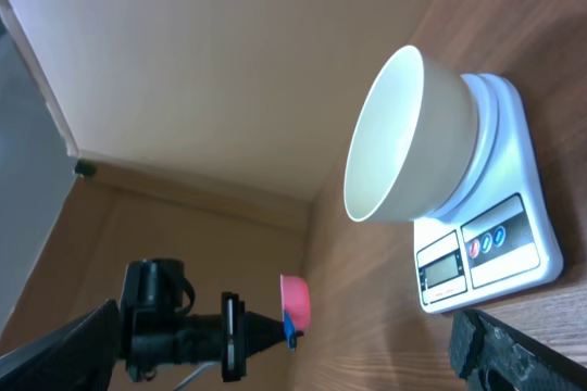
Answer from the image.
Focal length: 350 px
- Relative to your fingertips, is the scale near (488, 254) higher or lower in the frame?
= higher
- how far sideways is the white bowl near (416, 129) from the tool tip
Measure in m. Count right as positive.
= +0.089
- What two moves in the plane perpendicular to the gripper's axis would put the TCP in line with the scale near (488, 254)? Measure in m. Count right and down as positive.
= +0.151, +0.082
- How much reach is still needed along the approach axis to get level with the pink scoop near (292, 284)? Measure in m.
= 0.291
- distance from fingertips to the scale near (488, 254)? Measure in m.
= 0.231
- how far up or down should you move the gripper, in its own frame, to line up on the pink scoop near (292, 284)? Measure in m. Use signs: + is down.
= +0.220
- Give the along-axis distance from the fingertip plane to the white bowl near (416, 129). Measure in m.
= 0.178
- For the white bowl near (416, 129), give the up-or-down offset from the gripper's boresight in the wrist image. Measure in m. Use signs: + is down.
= -0.009
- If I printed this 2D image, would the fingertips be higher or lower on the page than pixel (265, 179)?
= lower
